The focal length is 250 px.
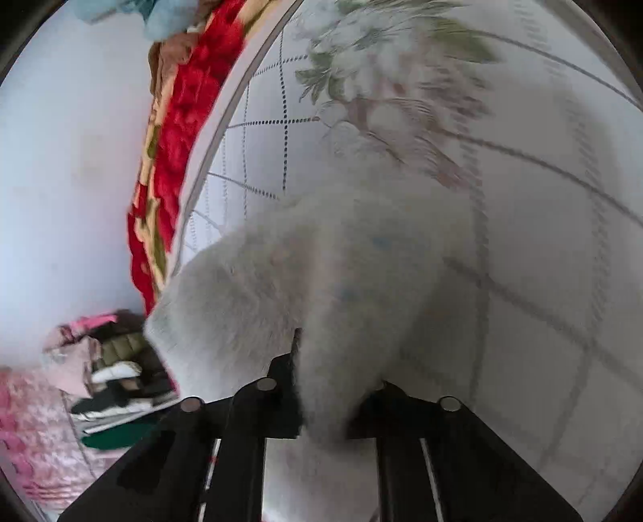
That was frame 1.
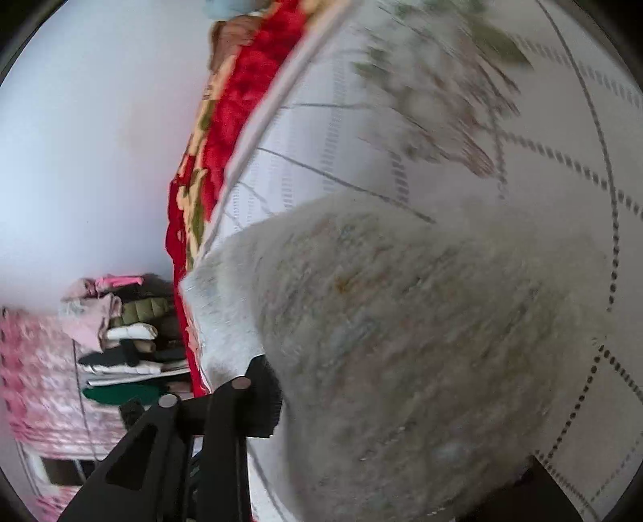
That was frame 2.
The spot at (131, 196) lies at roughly 0.92 metres from the camera.
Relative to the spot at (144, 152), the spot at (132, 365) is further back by 0.37 metres.
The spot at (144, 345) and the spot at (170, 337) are 0.25 metres apart.
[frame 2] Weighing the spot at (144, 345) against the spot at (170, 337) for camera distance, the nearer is the spot at (144, 345).
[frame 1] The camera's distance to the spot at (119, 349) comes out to 1.12 metres.
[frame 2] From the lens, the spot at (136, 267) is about 1.39 metres away.
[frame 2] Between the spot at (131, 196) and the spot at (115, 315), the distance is 0.79 metres.
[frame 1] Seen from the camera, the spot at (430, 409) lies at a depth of 0.07 metres.
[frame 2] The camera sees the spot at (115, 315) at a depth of 1.17 metres.
